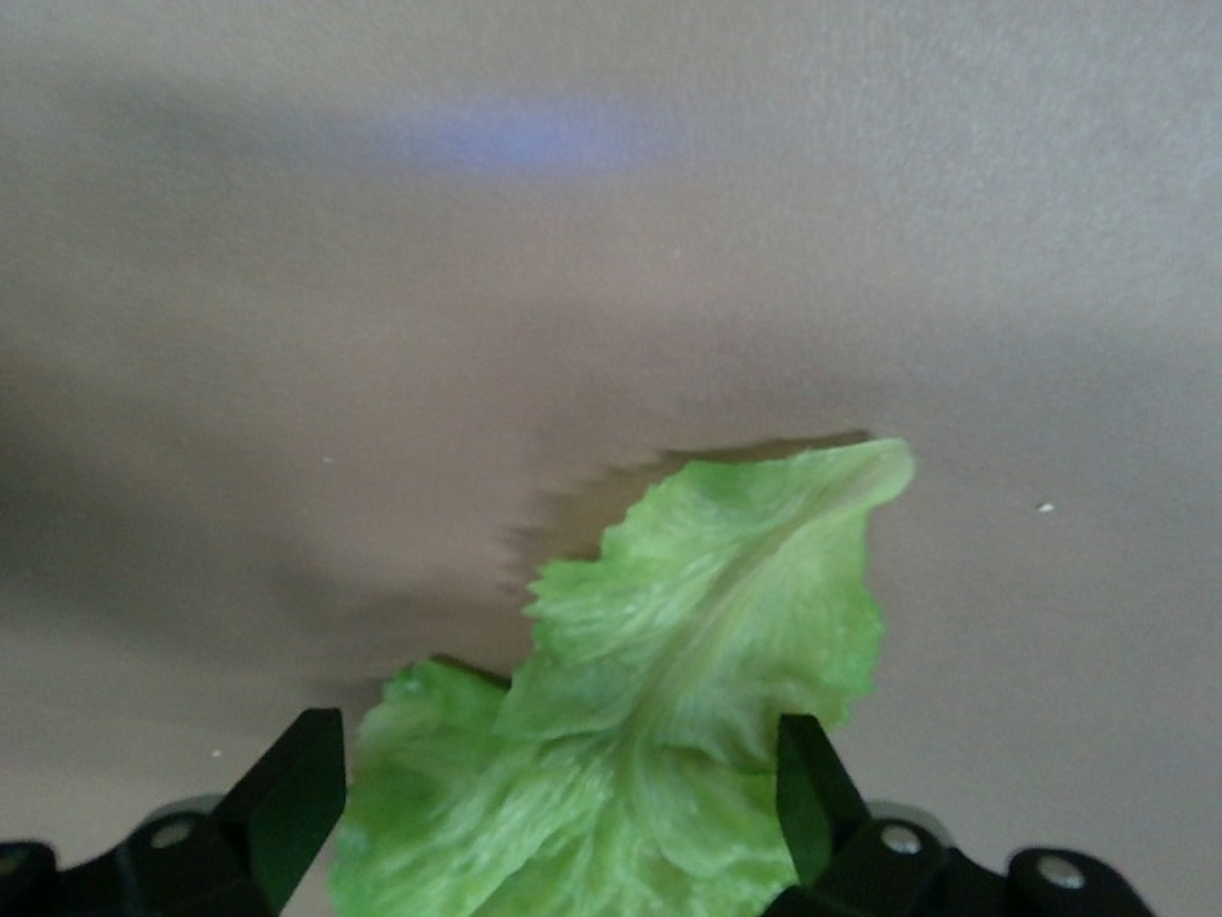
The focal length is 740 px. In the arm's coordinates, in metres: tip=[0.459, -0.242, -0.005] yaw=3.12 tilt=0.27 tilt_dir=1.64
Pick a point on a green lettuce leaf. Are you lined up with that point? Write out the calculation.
Green lettuce leaf: pixel (596, 788)
Spot straight below the gripper: (567, 730)
Gap right in the image ≈ 0.006 m
Gap up in the image ≈ -0.006 m
Image right, in the arm's axes = (cos(yaw), sin(yaw)) = (cos(3.12), sin(3.12)) = (-1.000, 0.022)
Image up, in the arm's axes = (-sin(yaw), cos(yaw)) = (-0.022, -1.000)
Move = gap right · image right + gap up · image up = 0.006 · (-1.000, 0.022) + (-0.006) · (-0.022, -1.000) = (-0.006, 0.006) m
New position = tip + move = (0.459, -0.242) + (-0.006, 0.006) = (0.453, -0.236) m
Distance to move = √((-0.006)² + 0.006²) = 0.008 m
Lined up (within 0.02 m)? 0.008 < 0.02, so yes
